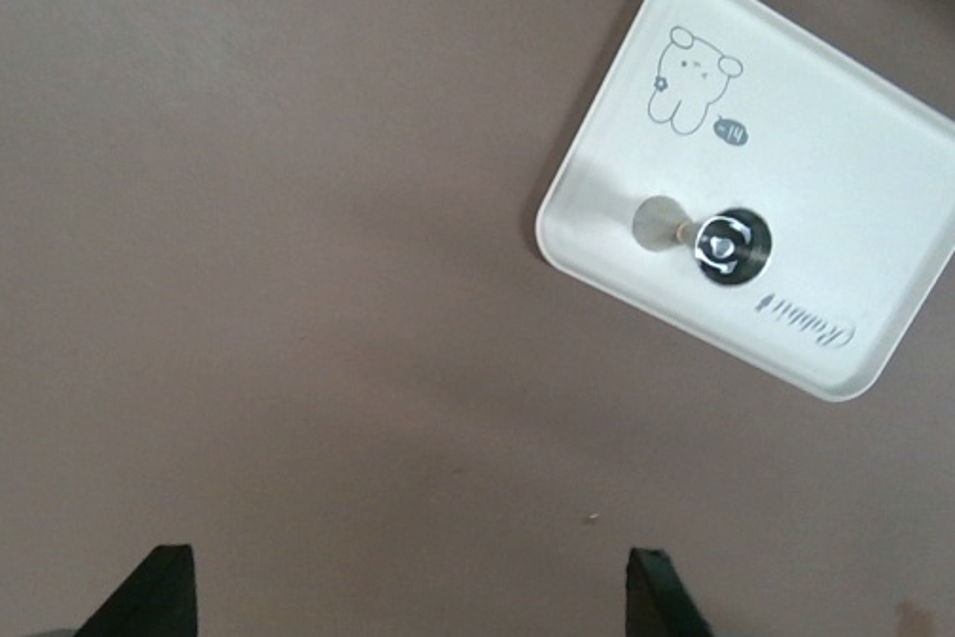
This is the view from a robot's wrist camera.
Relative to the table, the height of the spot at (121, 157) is 0.0cm.
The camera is 51.2cm above the table.
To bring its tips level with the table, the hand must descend 36.8cm.
